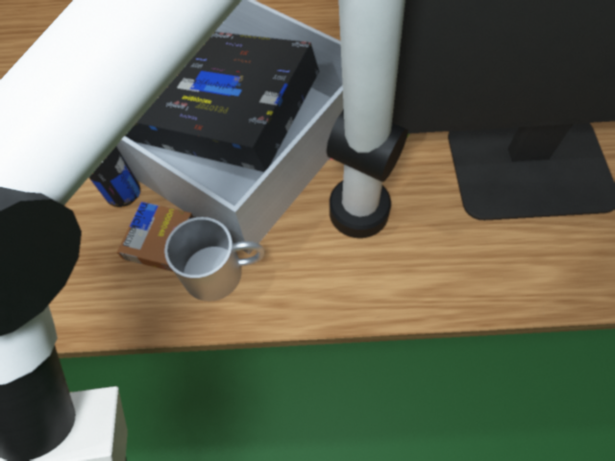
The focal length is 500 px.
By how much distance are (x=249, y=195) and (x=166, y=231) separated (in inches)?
6.26

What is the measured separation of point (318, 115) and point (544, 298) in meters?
0.376

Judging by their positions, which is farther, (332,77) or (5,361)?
(332,77)

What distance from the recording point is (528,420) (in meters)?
1.346

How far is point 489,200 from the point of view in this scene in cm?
70.7

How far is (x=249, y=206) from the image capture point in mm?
608

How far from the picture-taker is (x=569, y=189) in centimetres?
71.1

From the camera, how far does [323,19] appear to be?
0.902 meters

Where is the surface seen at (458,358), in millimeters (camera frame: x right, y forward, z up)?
(432, 1427, -366)

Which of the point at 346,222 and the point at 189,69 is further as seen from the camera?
the point at 189,69

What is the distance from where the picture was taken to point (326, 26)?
2.932 feet

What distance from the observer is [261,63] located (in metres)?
0.698

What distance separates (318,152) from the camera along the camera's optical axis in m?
0.709

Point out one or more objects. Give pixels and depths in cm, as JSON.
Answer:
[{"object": "monitor", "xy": [513, 85], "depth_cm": 57.9}, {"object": "mug", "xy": [204, 254], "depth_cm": 68.9}, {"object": "box", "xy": [151, 234], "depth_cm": 68.3}]

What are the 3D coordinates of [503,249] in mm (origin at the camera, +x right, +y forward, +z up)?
(267, 683, -26)

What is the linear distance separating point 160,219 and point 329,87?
13.15 inches

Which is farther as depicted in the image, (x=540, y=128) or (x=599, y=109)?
(x=540, y=128)

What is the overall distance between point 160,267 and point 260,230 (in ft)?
0.476
